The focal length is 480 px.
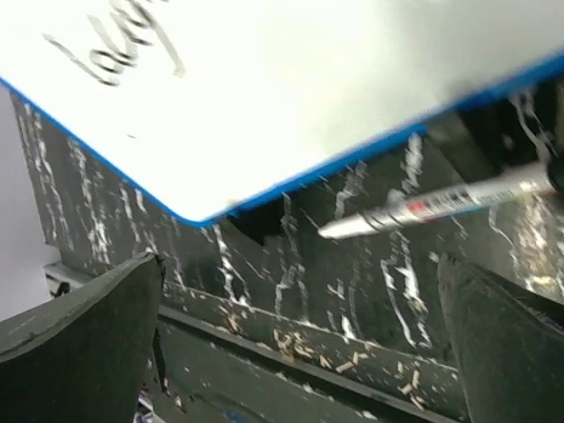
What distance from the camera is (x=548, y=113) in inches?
6.19

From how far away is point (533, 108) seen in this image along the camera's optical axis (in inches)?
6.34

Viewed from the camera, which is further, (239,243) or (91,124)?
(239,243)

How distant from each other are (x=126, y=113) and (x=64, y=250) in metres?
0.49

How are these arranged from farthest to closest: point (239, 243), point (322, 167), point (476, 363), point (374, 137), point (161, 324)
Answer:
point (161, 324)
point (239, 243)
point (322, 167)
point (374, 137)
point (476, 363)

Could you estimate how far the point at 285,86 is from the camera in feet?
0.61

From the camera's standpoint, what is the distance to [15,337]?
9.0 centimetres

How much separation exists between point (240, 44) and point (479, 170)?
9.8 centimetres

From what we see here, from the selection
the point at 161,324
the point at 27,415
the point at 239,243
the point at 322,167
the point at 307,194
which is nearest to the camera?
the point at 27,415

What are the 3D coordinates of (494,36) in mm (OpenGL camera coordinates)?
(63, 52, -136)

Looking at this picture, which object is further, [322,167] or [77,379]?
[322,167]

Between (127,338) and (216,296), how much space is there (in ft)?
0.83

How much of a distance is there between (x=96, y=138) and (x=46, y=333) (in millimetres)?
213

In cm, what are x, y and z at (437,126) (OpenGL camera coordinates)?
(5.1, 2.8, -15.4)

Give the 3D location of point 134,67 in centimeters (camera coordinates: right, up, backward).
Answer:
(-6.6, 6.5, -21.5)

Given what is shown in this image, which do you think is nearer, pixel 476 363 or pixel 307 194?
pixel 476 363

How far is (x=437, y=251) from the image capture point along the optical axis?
0.21 m

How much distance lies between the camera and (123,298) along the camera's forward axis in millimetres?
119

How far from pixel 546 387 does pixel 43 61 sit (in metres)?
0.25

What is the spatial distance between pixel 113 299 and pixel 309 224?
0.16m

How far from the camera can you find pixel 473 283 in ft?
0.38

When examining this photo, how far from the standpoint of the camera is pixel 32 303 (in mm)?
802

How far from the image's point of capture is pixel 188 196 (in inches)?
11.45
